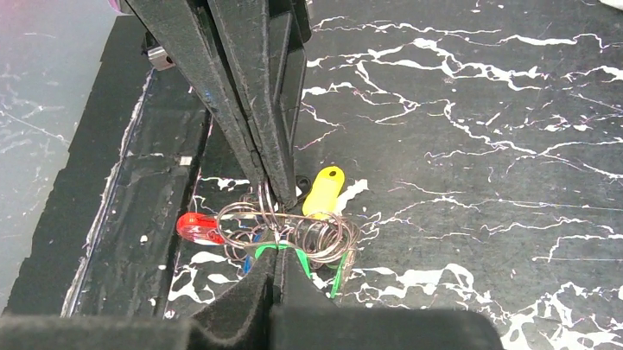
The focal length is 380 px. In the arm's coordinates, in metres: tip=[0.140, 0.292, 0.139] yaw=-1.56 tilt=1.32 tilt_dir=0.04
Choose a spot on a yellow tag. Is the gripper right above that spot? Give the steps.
Yellow tag: pixel (320, 202)
Where the gripper would land: (300, 312)
Gap right in the picture ≈ 0.017 m
Gap up in the picture ≈ 0.077 m
Picture right, in the arm's axes = (cos(yaw), sin(yaw)) = (cos(-1.56), sin(-1.56)) = (0.011, -1.000)
Picture up, in the arm's axes = (-sin(yaw), cos(yaw)) = (1.000, 0.011)
Move = gap right · picture right + gap up · picture up = 0.017 · (0.011, -1.000) + 0.077 · (1.000, 0.011) = (0.077, -0.016) m
New position = tip + move = (0.140, 0.292) + (0.077, -0.016) = (0.217, 0.276) m
Distance to move = √(0.077² + (-0.016)²) = 0.079 m
Lined up (within 0.02 m)? 0.079 ≥ 0.02, so no
